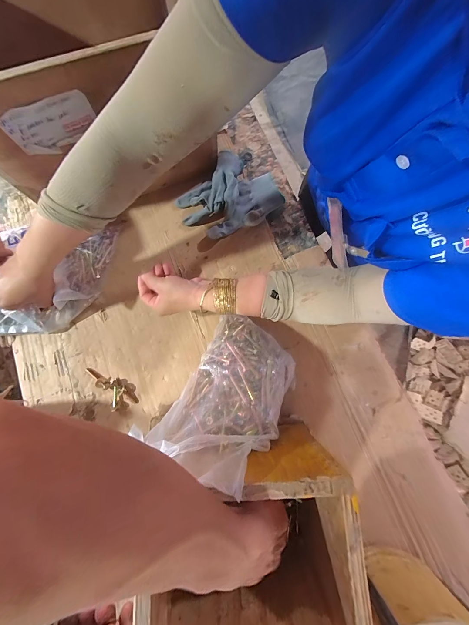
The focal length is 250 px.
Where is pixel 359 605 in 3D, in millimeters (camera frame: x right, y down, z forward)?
(109, 253, 244)

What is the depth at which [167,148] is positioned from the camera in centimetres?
22.6

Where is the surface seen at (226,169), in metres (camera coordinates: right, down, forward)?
(-0.015, -0.262, 0.424)

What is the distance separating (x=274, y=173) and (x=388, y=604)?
66.3 cm

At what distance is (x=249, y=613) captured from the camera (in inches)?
12.13

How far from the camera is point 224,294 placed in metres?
0.342

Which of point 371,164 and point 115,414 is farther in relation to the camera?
point 115,414

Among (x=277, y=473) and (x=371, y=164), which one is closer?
(x=371, y=164)

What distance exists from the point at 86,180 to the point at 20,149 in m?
0.150

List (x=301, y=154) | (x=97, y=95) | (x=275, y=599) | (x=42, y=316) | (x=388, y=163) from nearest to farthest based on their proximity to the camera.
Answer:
(x=388, y=163) < (x=97, y=95) < (x=275, y=599) < (x=42, y=316) < (x=301, y=154)

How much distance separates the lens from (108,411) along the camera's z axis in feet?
1.396

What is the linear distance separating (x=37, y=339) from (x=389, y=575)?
2.061 feet

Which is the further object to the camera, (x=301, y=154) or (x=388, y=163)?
(x=301, y=154)

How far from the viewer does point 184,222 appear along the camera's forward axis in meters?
0.452

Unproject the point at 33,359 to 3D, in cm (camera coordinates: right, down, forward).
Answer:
(-34.9, 7.8, 43.0)

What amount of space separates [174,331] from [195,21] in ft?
1.243

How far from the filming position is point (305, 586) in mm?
334

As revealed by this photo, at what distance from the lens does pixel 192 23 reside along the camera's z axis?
15.7cm

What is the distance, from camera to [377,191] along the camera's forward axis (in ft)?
0.735

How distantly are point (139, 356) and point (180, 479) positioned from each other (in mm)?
278

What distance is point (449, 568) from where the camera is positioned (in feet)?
1.392

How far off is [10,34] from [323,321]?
2.104 feet

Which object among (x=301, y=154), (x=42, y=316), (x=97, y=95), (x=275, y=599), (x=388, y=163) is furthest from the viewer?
(x=301, y=154)
